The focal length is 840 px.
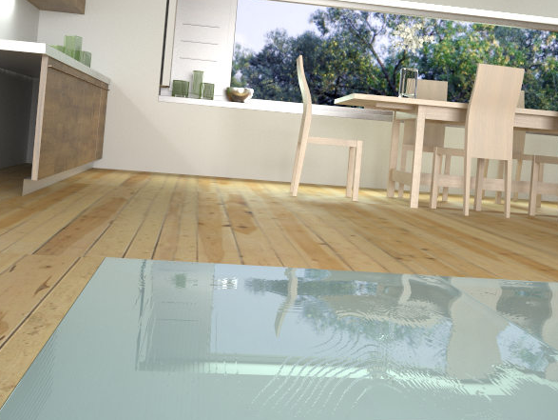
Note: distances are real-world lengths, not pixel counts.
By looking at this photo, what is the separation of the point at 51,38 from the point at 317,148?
101 inches

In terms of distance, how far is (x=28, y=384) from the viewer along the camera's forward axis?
4.77 ft

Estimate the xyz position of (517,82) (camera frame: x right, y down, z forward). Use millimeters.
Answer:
(1613, -856, 5551)

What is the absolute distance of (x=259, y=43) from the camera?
810 centimetres

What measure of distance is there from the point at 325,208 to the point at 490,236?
4.15 feet

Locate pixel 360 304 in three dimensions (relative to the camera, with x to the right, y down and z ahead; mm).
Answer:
(223, 254, 2313)

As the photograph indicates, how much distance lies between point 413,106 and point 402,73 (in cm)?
36

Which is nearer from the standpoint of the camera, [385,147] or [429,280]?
[429,280]

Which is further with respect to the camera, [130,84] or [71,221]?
[130,84]

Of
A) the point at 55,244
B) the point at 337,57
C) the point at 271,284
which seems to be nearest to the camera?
the point at 271,284

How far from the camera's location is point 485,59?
8.33 metres

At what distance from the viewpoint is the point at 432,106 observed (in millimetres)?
5799

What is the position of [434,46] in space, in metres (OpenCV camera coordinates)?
(1.56, -1.64, 8.27)

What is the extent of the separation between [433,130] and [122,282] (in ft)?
17.0

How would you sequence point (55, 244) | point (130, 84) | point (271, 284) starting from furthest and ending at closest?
point (130, 84), point (55, 244), point (271, 284)

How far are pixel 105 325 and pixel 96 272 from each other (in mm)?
638

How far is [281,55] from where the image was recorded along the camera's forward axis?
26.7ft

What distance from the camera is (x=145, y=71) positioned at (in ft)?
24.9

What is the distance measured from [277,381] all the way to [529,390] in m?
0.48

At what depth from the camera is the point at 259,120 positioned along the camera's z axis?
7.75m

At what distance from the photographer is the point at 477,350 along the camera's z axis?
1.89 metres

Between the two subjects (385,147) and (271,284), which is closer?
(271,284)

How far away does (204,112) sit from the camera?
7.69 metres
